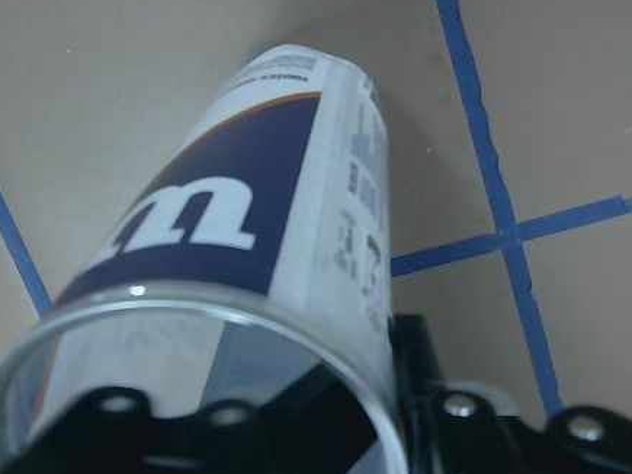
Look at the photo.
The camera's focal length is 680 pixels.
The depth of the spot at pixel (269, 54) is 11 in.
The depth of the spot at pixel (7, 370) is 6 in.
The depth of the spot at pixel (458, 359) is 14 in.
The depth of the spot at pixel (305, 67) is 10 in.
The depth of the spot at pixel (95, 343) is 7 in.
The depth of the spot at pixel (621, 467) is 4 in.
